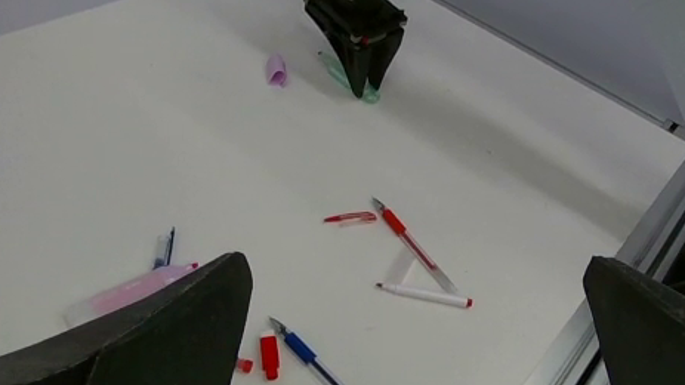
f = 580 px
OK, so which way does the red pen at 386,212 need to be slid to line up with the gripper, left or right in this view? Right
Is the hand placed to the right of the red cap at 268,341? Yes
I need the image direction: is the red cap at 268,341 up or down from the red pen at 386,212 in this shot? Down
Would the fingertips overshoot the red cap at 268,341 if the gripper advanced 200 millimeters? Yes
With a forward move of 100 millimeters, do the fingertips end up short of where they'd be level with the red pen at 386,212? Yes
